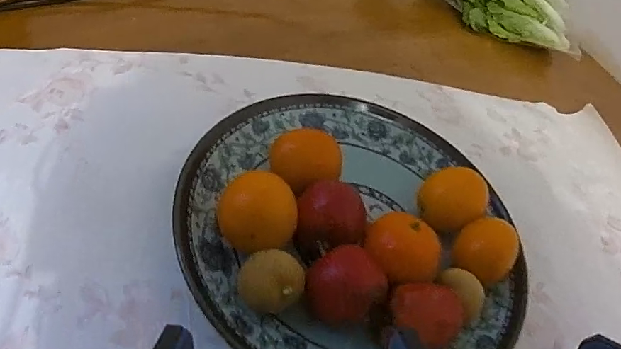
- Which one is more distant from the lens: the blue-patterned plate seen at (390, 154) or the red apple seen at (347, 282)?
a: the red apple
b: the blue-patterned plate
- b: the blue-patterned plate
- Any idea how wide the red apple seen at (347, 282) is?
a: 18 millimeters
b: 31 millimeters
c: 10 millimeters
d: 6 millimeters
- b: 31 millimeters
- In this image, is the kiwi seen at (272, 279) narrower than 10 millimeters?
a: Yes
b: No
- b: No
